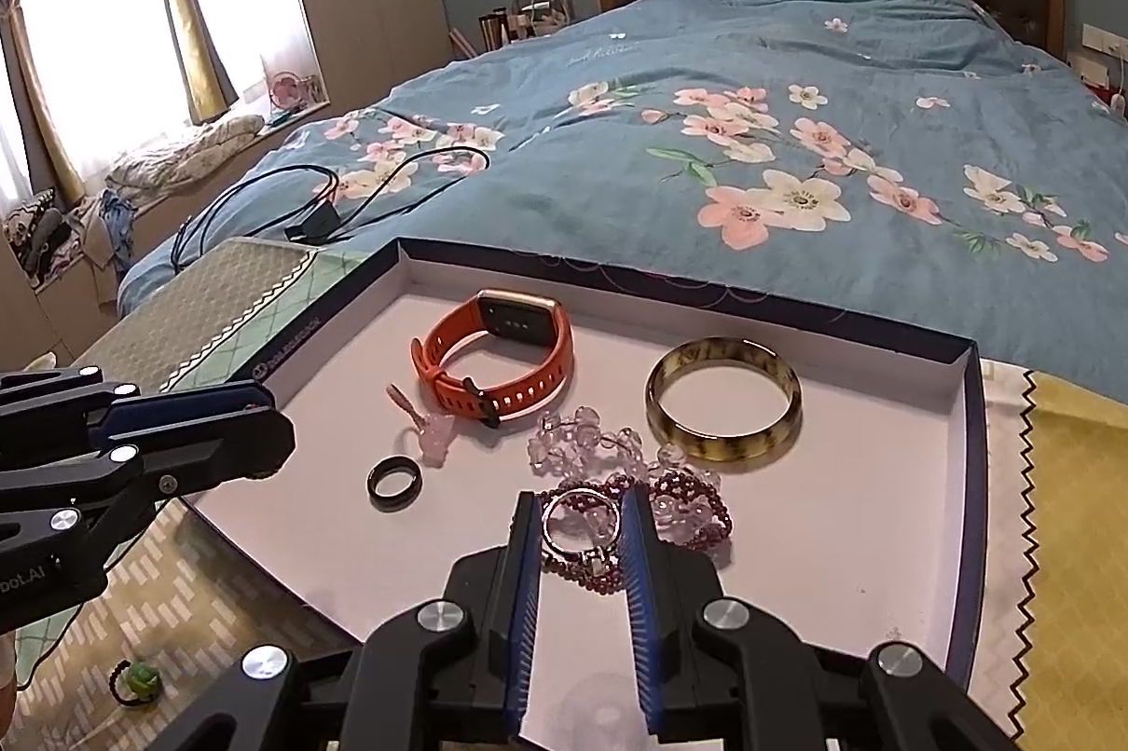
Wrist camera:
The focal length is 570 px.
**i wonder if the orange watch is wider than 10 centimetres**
Nope

